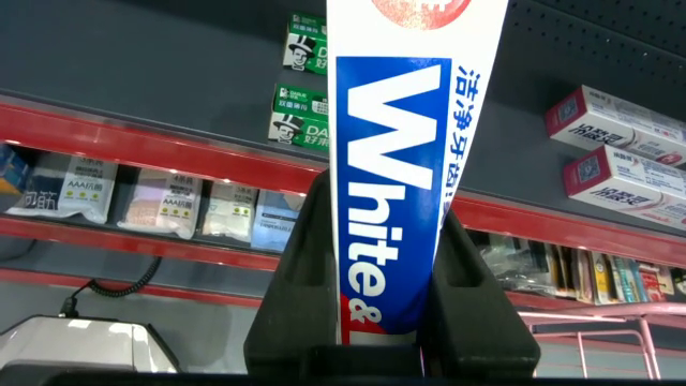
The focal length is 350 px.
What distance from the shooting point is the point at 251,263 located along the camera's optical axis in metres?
0.726

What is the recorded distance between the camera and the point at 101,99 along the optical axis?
1.019 feet

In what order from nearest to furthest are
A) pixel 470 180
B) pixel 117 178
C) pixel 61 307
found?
pixel 470 180
pixel 117 178
pixel 61 307

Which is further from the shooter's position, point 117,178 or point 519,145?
point 117,178

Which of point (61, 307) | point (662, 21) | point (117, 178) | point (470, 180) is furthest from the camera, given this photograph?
point (61, 307)

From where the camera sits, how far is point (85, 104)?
11.99 inches

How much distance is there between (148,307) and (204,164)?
88.8cm

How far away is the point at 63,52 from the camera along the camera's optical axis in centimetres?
32.0

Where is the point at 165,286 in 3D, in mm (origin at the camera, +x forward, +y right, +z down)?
(1006, -506, 272)

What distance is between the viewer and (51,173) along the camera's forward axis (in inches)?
24.80

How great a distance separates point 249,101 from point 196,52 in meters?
0.078

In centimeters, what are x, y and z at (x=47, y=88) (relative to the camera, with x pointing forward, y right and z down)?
(30.1, -25.4, -9.0)

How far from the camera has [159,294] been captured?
102.2 cm

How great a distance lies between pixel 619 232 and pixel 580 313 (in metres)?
0.232

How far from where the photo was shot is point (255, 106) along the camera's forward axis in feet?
1.168

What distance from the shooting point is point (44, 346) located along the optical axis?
0.791m

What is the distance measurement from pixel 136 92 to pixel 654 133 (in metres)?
0.619

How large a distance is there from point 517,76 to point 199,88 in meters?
0.429

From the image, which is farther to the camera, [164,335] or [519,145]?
[164,335]

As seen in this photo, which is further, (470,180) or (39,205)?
(39,205)

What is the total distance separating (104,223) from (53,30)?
413 mm

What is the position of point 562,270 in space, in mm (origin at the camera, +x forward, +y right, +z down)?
(863, 548, 195)

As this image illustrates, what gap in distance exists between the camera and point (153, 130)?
31.4cm
